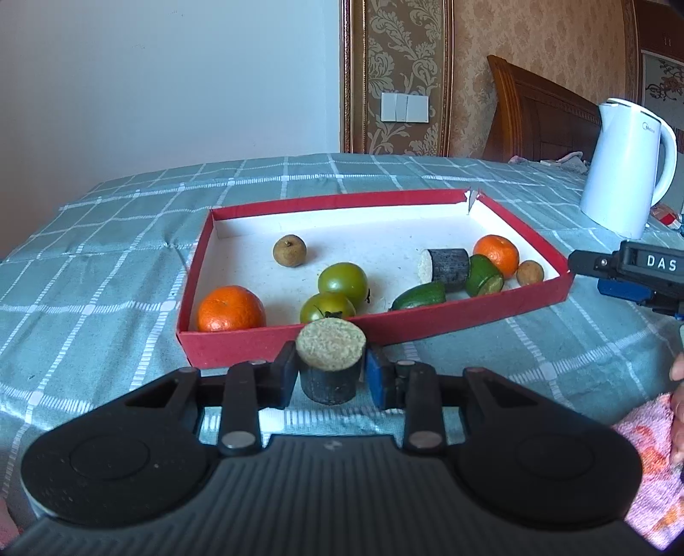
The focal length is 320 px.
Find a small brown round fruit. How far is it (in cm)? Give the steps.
Pixel: (290, 250)
Edge pixels: (272, 251), (306, 251)
Span in the image = 306 - 272 = 34 px
Real span ≈ 2.9 cm
Distance from the camera = focal length * real span / span in the image = 320 * 2.9 / 34 = 27.3 cm
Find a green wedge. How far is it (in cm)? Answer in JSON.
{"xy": [419, 295], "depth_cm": 20.7}
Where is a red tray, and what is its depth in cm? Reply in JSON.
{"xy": [256, 342], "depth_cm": 17.5}
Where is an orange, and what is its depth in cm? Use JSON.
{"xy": [229, 308], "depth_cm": 18.2}
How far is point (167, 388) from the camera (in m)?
0.08
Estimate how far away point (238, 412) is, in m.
0.07
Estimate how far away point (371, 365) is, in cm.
11.9
